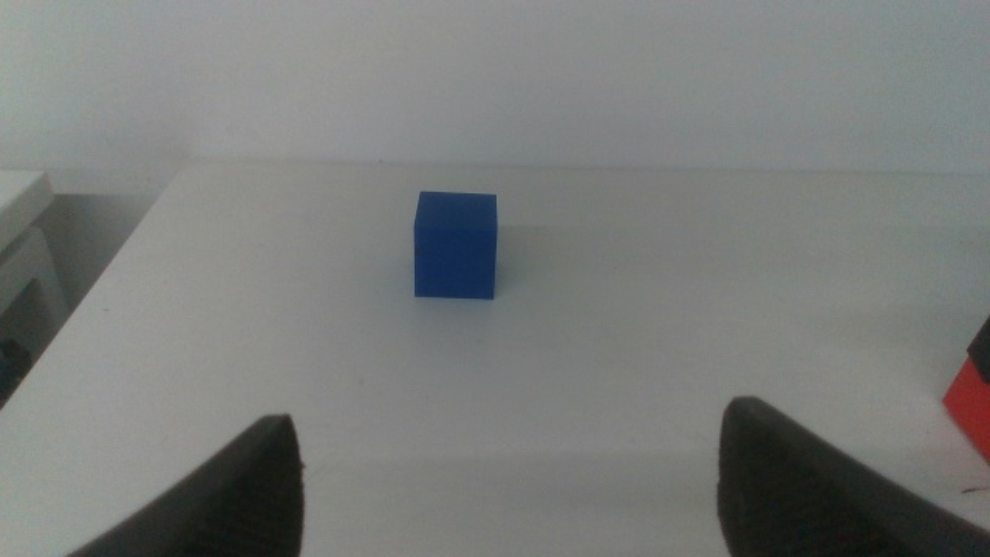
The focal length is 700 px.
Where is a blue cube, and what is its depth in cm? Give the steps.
Pixel: (457, 245)
Edges: (455, 192), (455, 297)
Size in pixels = 297 - 192 = 105 px
Actual size ≈ 6.8 cm
Depth = focal length · actual size / size in pixels = 700 · 6.8 / 105 = 45.3 cm
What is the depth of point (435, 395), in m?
0.36
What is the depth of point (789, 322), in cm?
43.5
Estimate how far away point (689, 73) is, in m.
0.59
